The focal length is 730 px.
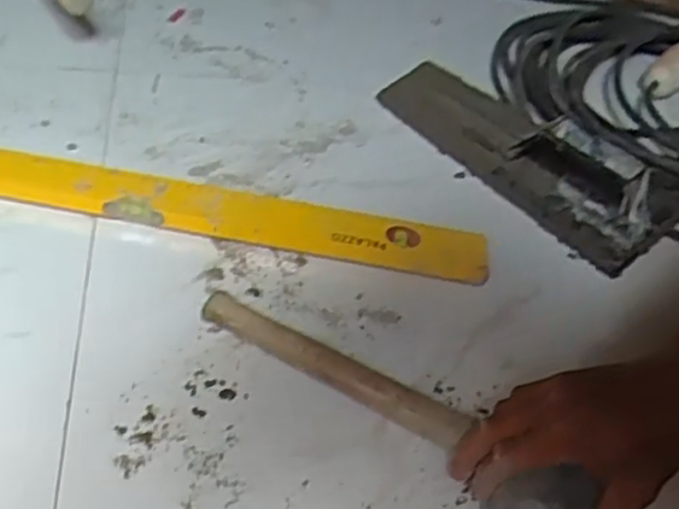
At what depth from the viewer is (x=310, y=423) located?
52.3cm

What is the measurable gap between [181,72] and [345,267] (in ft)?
1.080

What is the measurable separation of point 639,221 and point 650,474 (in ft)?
1.086

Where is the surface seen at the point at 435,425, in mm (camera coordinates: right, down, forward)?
(65, 119, 510)

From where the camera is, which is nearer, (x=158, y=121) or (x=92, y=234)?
(x=92, y=234)

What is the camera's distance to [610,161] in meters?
0.720

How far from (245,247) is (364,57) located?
1.177 ft

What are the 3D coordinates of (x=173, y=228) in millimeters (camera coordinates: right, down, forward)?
(-144, -22, 620)

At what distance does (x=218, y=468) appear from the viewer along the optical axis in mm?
480

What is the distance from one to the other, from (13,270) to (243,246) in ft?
0.629

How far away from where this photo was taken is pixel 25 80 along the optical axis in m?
0.771

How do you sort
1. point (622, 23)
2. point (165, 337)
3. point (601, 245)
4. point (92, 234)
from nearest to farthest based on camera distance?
point (165, 337) < point (92, 234) < point (601, 245) < point (622, 23)

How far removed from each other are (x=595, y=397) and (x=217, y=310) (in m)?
0.268

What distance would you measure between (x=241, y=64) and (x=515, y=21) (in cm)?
37.2

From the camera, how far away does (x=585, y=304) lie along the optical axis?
66.5 cm

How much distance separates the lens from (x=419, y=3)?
955 mm

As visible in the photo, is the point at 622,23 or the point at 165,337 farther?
the point at 622,23

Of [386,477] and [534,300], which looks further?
[534,300]

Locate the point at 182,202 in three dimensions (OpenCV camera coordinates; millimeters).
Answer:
(-135, -45, 623)

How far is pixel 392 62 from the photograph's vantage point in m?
0.888

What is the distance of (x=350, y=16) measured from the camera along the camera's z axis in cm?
96.8

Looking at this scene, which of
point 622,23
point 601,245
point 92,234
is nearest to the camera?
point 92,234

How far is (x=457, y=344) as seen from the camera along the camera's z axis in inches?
23.64
